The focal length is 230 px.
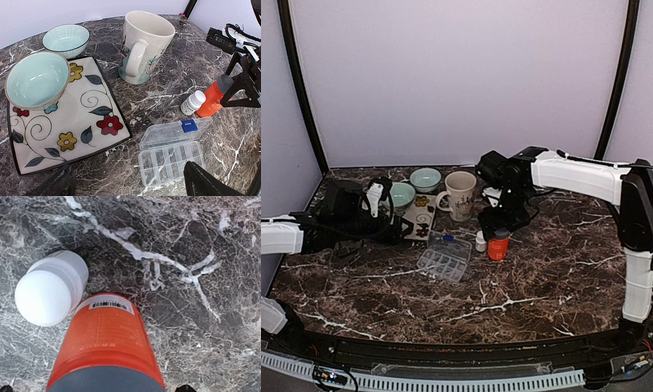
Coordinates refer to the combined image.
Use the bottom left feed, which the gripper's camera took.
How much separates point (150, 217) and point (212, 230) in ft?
0.16

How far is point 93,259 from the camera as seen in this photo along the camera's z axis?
157 millimetres

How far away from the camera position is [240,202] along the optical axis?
15.4 centimetres

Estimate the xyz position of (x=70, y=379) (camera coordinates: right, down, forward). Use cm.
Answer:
(-2.0, 2.9, 7.3)

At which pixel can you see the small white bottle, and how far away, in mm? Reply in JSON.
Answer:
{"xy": [51, 288], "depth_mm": 100}

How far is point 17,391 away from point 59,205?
171 mm

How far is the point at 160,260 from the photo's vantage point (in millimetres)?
162

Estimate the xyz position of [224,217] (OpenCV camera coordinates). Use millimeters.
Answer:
(72, -55, 156)

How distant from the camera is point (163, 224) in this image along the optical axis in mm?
154

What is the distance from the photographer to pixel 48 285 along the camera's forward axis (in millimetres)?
99

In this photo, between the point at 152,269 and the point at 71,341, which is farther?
the point at 152,269

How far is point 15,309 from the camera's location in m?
0.16

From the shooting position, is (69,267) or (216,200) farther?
(216,200)

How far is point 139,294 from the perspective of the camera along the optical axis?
16.8cm

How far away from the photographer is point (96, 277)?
0.529ft

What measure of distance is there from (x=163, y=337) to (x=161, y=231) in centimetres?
8.1

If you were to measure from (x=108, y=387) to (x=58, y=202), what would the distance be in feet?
0.41

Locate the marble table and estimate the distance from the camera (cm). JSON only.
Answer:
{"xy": [236, 255], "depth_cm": 16.6}

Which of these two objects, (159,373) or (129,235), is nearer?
(159,373)

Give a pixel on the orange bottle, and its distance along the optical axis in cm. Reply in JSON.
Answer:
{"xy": [105, 336], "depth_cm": 10.0}
